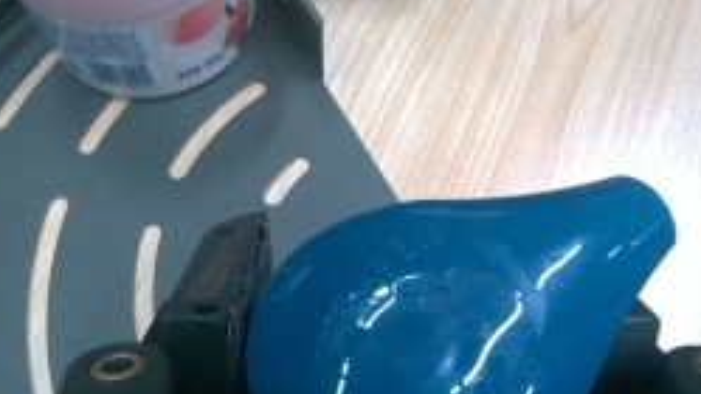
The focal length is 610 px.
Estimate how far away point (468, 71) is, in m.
0.27
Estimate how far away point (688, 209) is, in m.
0.24
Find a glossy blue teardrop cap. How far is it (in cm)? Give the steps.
Pixel: (440, 310)
Edge pixels: (249, 390), (609, 347)
Span in the image = √((609 - 249)² + (390 - 347)²) = 363 px
Real span ≈ 4.7 cm
Distance from the camera = focal length × real span / span in the image = 610 × 4.7 / 363 = 7.9 cm
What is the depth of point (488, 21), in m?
0.28
